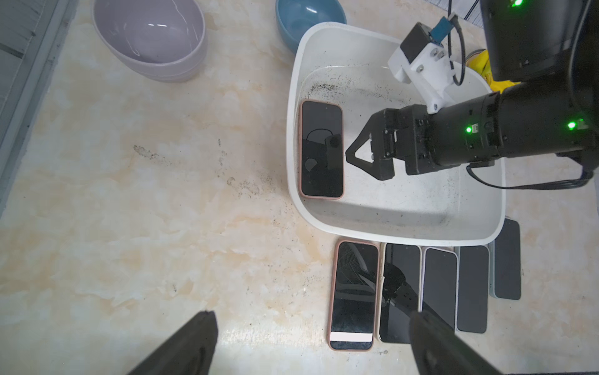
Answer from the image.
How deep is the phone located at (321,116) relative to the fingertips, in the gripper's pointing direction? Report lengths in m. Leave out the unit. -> 0.288
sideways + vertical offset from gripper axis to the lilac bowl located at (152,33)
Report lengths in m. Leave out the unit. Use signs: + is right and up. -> -0.213, 0.145
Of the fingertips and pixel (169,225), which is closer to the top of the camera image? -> pixel (169,225)
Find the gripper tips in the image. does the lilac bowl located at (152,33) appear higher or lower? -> higher
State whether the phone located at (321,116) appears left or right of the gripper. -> right
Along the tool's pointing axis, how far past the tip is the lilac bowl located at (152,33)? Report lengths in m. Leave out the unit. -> 0.295
